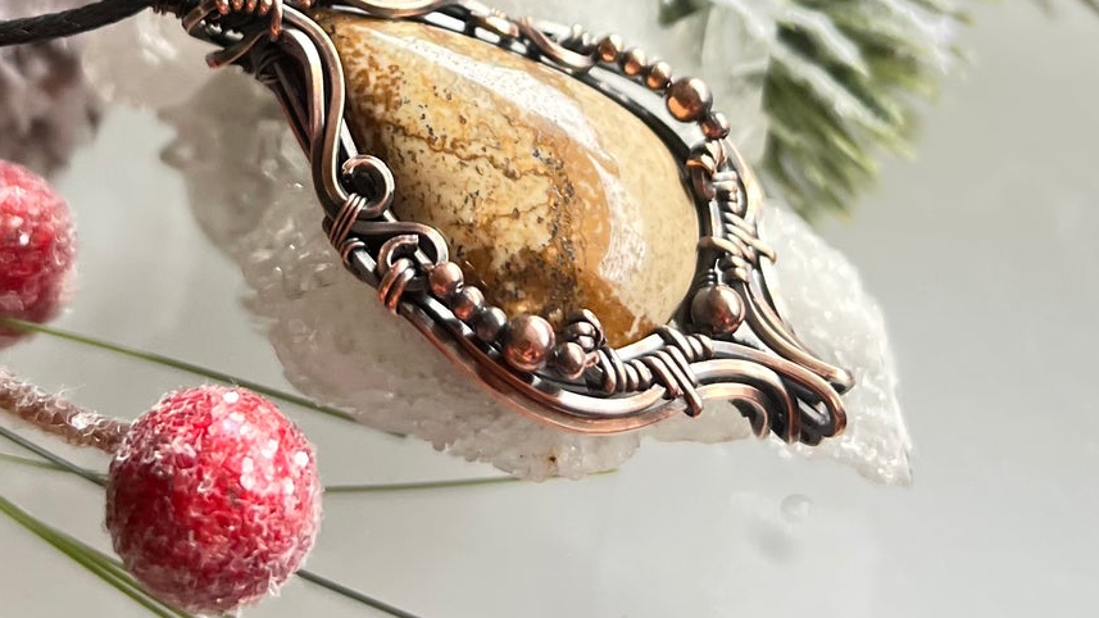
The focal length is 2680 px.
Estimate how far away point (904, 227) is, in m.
0.195
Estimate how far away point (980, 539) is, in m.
0.177
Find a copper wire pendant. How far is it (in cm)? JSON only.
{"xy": [496, 173], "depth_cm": 16.1}
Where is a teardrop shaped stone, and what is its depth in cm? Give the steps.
Location: (522, 173)
Opposite edges: (318, 17), (685, 295)
Apparent size = sqrt((685 - 318)^2 + (295 - 17)^2) = 460 px
True size ≈ 2.8 cm
Depth = focal length * true size / apparent size = 2680 * 2.8 / 460 = 16.3 cm
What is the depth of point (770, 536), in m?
0.177
